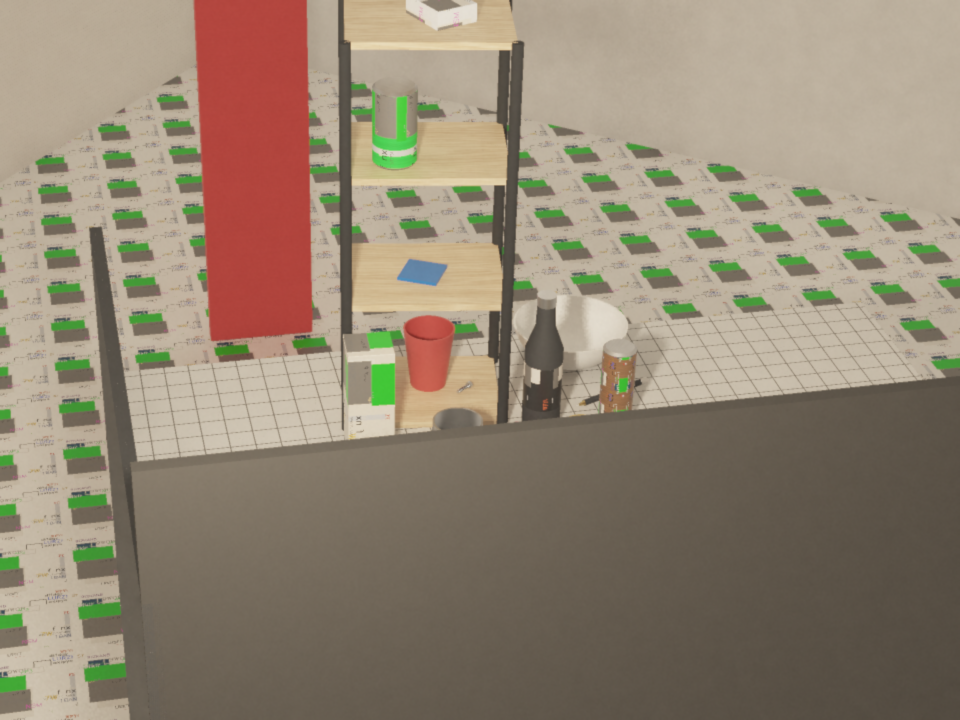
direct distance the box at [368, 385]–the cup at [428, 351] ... 0.22 metres.
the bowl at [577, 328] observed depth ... 3.30 metres.
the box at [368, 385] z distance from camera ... 2.88 metres.
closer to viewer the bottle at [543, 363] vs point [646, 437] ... Point [646, 437].
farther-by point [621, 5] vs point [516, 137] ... 3.19 metres.
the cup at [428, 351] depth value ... 3.08 metres.
